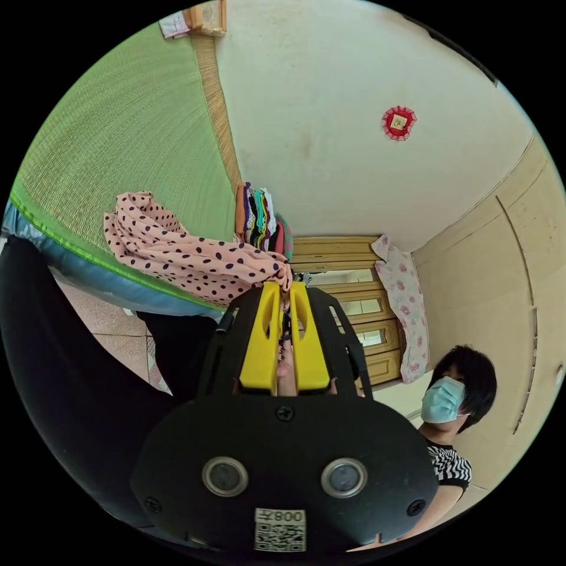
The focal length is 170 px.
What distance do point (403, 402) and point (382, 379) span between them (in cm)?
66.8

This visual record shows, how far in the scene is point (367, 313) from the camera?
2.61 meters

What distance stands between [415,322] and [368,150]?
2.79 meters

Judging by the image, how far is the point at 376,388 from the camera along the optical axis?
2.11m

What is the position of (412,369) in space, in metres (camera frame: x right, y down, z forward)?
(2.215, 1.402, 2.175)

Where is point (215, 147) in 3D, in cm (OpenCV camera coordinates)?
(-43.6, -88.8, 76.1)

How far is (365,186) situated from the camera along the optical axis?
5.641ft

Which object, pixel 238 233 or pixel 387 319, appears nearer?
pixel 238 233

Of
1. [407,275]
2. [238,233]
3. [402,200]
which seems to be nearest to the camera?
[238,233]

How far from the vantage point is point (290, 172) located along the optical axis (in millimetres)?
1539

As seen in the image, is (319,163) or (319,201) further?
(319,201)

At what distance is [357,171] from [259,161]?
3.599 feet

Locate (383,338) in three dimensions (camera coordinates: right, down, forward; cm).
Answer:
(170.6, 86.7, 250.6)

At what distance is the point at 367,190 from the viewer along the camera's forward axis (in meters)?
1.80

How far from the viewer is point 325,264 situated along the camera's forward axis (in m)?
2.73

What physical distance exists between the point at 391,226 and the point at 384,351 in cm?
224.7

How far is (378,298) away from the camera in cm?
267.9

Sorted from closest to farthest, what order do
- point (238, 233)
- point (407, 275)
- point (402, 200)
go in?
point (238, 233) < point (402, 200) < point (407, 275)

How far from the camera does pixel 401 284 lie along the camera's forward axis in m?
2.64

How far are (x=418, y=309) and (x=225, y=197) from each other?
136.64 inches

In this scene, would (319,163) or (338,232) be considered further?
(338,232)

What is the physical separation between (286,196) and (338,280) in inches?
63.07

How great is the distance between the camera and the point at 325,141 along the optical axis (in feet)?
3.78
